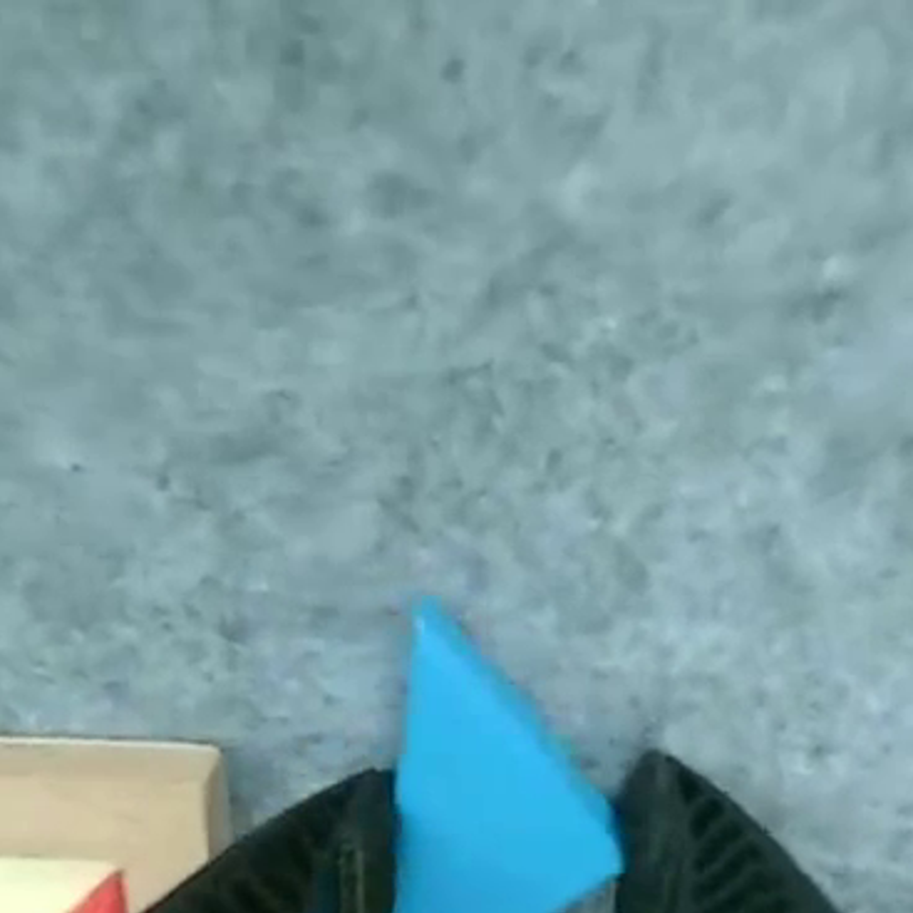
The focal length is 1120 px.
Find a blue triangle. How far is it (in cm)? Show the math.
Position in the image: (487, 805)
Endpoints: (396, 805), (615, 830)
Apparent size = √((615 − 396)² + (830 − 805)²) = 220 px
Real size ≈ 2.2 cm
Distance from the camera = focal length × real size / apparent size = 1120 × 2.2 / 220 = 11.2 cm
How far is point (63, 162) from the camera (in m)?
0.093
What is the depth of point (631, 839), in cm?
11.1
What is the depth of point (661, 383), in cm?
9.8
